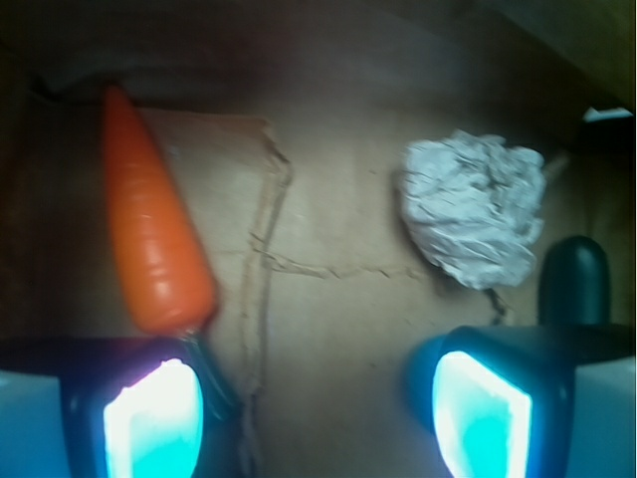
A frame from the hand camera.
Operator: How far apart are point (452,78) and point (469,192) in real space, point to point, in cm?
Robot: around 5.6 centimetres
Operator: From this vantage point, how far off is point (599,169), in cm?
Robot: around 13.8 centimetres
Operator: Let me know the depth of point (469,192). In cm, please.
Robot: around 11.1 centimetres
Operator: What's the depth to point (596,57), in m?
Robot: around 0.091 metres
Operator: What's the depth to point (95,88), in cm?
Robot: around 12.1 centimetres
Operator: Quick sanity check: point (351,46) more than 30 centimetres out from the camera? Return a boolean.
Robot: false
